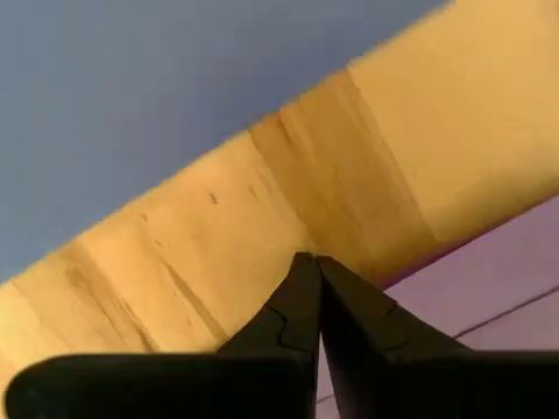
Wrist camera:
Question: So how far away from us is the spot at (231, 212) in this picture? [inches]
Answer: 3.9 inches

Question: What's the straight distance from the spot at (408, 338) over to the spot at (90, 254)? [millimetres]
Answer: 83 millimetres

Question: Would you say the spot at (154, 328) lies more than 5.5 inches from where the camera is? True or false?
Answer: false

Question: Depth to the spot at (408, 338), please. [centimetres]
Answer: 6.1 centimetres

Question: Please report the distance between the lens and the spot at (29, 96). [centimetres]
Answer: 9.0 centimetres

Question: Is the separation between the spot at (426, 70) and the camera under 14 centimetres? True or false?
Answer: true

